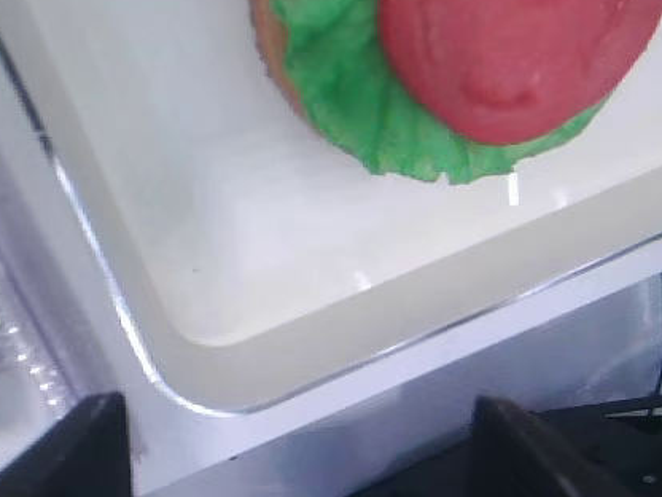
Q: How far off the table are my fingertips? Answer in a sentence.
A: The tips are 32.9 centimeters up.
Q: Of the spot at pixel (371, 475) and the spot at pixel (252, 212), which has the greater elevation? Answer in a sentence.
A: It's the spot at pixel (252, 212).
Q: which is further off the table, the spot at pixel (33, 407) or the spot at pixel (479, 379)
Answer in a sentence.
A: The spot at pixel (33, 407) is higher.
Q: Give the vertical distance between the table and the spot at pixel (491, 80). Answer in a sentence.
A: Its height is 24.7 centimeters.
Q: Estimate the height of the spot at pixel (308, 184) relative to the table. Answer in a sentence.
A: Its height is 21.1 centimeters.
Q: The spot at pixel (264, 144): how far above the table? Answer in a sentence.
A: It's 21.1 centimeters up.
